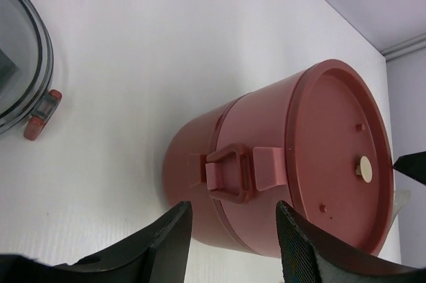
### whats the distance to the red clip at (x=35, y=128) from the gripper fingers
~15.1 centimetres

